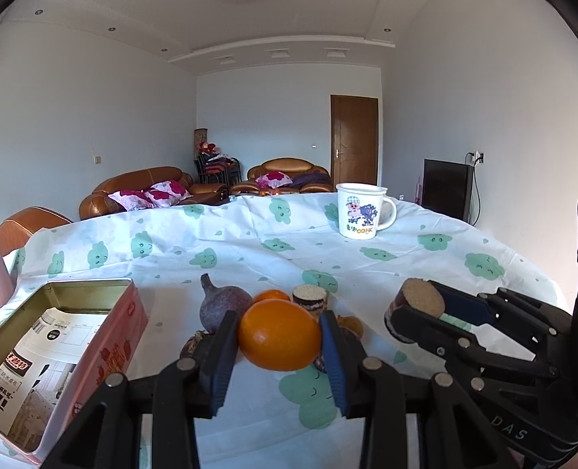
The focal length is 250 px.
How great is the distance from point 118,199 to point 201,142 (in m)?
2.644

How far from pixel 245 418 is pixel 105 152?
325.5 centimetres

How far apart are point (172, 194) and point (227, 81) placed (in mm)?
2804

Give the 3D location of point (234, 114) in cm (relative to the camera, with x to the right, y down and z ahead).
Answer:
(-99.9, -230.3, 420.3)

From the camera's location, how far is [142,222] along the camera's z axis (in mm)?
406

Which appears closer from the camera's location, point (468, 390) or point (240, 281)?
point (468, 390)

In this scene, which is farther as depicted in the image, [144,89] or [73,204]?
[144,89]

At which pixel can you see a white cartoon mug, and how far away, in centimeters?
(358, 216), 43.7 centimeters

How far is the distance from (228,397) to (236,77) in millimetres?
5061

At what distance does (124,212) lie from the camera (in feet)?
1.353

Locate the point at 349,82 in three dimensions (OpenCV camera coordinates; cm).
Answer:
(112.9, -280.7, 381.3)

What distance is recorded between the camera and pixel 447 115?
1.699 metres

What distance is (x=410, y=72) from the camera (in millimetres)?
2340

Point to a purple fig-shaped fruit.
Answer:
(224,304)

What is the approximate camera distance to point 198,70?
145.40 inches

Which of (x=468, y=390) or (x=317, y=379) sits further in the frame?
(x=317, y=379)

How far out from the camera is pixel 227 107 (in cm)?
418.2

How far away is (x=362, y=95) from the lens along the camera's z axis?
3.854 m

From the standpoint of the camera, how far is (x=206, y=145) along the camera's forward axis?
13.312 feet

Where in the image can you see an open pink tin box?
[45, 342]

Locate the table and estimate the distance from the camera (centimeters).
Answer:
(407, 262), 35.3 centimeters
